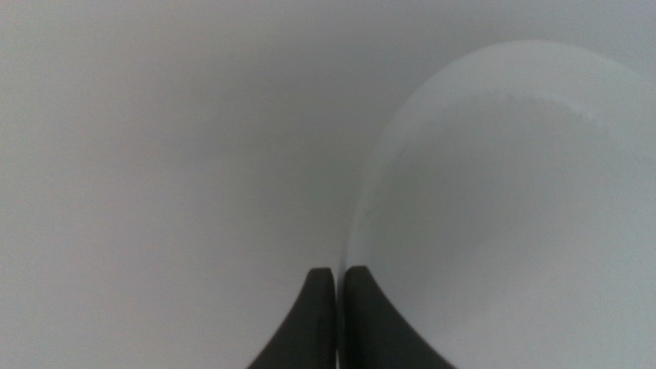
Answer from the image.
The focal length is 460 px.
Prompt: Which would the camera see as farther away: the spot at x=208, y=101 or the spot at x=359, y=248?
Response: spot at x=208, y=101

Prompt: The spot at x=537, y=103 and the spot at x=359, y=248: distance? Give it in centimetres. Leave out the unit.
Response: 8.1

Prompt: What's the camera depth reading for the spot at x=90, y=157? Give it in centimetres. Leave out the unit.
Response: 26.0

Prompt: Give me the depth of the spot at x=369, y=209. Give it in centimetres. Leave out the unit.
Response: 15.3

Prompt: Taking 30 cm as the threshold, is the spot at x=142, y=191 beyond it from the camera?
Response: no

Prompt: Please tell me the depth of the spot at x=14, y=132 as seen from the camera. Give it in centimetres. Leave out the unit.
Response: 25.8

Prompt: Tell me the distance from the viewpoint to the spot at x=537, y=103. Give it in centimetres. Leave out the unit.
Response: 16.4

